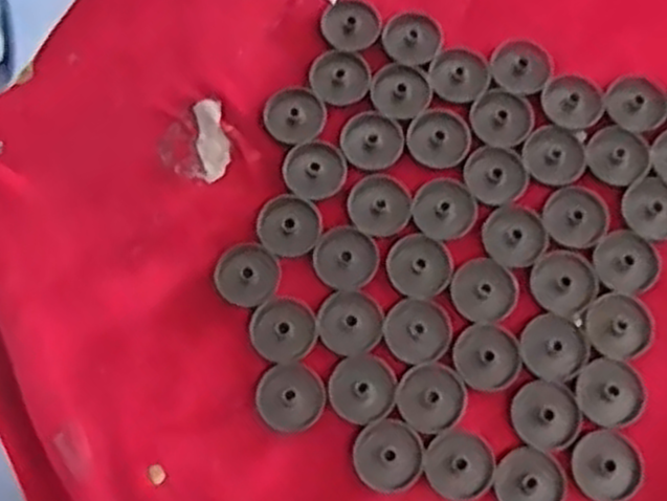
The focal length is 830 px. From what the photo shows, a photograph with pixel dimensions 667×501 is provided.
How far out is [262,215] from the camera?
43.9 centimetres

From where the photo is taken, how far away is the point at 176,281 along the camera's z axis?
0.429 meters

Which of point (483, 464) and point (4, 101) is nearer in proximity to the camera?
point (483, 464)

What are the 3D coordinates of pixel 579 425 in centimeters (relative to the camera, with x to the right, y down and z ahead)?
(11.9, 8.5, 40.9)

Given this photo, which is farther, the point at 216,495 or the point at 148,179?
the point at 148,179

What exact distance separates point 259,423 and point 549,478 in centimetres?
14.2

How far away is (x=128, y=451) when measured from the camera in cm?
40.5

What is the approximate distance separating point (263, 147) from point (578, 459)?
0.742ft

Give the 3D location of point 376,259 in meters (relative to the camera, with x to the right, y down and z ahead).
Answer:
(0.022, 0.005, 0.431)

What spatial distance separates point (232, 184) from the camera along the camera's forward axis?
44.8cm

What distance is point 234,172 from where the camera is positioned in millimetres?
450

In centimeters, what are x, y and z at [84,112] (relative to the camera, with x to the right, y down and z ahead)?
(-14.0, -7.7, 46.2)

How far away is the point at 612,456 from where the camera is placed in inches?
15.89

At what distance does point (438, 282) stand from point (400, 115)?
95 millimetres

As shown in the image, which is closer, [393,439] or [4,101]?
[393,439]

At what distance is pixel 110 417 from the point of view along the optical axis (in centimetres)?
41.2

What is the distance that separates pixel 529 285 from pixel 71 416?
241mm

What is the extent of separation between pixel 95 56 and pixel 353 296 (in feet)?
0.662

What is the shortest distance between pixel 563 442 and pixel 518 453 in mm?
23

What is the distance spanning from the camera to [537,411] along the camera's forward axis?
409mm

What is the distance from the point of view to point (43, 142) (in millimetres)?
459
